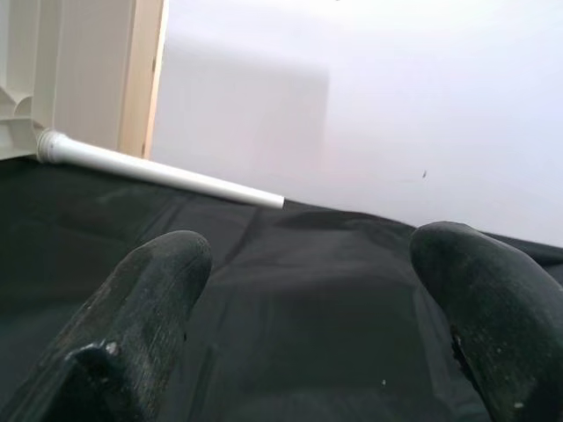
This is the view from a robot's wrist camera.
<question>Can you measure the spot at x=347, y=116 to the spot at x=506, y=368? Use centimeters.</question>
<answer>58.4</answer>
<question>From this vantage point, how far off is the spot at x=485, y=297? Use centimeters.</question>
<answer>7.1</answer>
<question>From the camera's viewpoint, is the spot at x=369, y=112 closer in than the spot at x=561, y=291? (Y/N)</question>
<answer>N.</answer>
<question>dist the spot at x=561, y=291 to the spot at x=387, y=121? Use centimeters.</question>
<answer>58.3</answer>
